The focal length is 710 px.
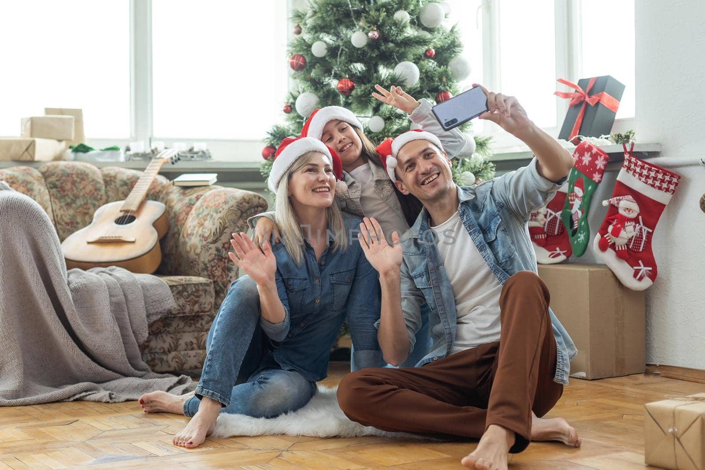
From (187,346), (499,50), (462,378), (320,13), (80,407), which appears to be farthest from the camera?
(499,50)

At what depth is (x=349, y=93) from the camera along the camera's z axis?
9.56ft

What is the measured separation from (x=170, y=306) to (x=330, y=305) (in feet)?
2.72

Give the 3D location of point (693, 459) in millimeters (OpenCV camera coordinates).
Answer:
(623, 410, 1304)

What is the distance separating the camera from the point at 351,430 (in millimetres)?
1680

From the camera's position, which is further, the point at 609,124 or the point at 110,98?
the point at 110,98

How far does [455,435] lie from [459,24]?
106 inches

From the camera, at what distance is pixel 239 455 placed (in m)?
1.49

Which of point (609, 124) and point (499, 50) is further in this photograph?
point (499, 50)

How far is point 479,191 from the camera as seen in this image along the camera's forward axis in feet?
5.86

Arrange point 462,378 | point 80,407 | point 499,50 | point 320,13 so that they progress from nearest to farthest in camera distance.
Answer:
point 462,378 → point 80,407 → point 320,13 → point 499,50

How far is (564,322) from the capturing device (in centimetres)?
258

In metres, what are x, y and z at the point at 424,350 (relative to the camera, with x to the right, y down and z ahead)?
(0.20, 0.32, 1.97)

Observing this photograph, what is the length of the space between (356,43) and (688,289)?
155 centimetres

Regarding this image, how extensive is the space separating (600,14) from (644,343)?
4.61 feet

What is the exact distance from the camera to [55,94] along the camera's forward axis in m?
3.71

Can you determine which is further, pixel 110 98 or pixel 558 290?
pixel 110 98

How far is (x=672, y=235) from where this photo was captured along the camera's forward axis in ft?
8.36

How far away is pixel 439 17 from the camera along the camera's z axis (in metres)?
2.97

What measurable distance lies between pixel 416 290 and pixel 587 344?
102 cm

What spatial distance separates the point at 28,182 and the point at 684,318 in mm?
2552

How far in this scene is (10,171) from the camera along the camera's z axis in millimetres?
2877

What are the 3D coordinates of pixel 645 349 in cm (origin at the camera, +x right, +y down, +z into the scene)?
(108, 42, 262)
